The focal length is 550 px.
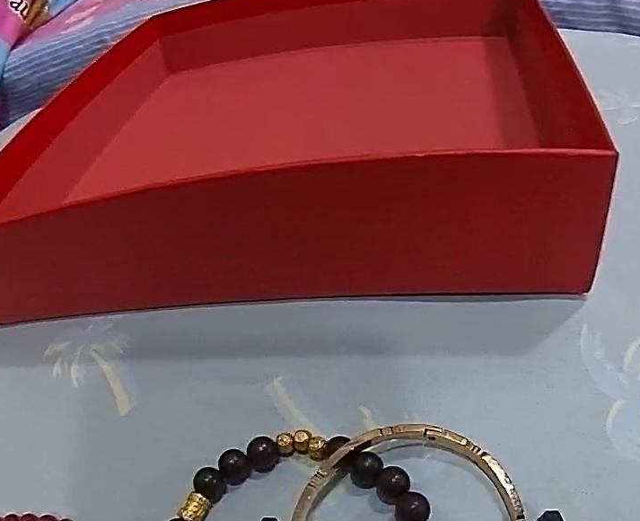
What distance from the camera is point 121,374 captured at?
0.561 feet

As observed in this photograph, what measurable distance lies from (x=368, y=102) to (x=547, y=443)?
20.0 cm

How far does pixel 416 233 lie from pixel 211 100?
0.696 ft

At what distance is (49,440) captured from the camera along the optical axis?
0.519ft

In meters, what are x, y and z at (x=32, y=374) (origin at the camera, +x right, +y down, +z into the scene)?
(-0.107, 0.035, 0.183)

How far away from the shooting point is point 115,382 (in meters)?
0.169

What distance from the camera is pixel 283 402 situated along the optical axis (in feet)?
0.489

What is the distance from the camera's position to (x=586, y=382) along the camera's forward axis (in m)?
0.133

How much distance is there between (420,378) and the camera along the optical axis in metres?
0.145

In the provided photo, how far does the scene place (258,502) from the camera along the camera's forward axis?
128 mm

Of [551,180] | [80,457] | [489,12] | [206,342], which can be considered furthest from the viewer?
[489,12]

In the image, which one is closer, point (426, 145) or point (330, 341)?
point (330, 341)

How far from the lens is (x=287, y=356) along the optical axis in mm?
161

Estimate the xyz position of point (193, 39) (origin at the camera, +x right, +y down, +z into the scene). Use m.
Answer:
(-0.090, -0.155, 0.359)

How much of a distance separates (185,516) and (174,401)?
1.59 inches

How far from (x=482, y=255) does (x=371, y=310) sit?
38mm

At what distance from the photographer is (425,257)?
0.155 m

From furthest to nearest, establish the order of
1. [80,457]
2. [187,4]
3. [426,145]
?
[187,4]
[426,145]
[80,457]

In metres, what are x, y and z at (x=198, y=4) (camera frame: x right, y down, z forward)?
(-0.085, -0.175, 0.342)

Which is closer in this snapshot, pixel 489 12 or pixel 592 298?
pixel 592 298

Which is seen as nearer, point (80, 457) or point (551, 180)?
point (551, 180)

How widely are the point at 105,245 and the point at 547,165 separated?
0.129 m

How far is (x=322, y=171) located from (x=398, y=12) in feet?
0.776
